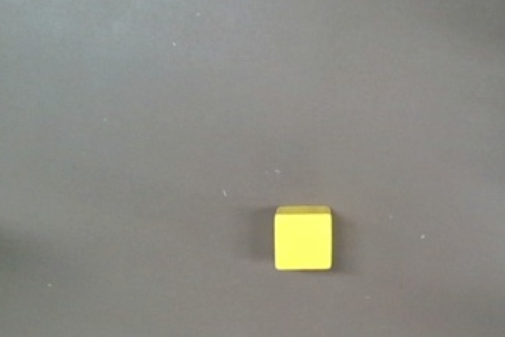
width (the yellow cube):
52 mm.
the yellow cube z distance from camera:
521 mm.
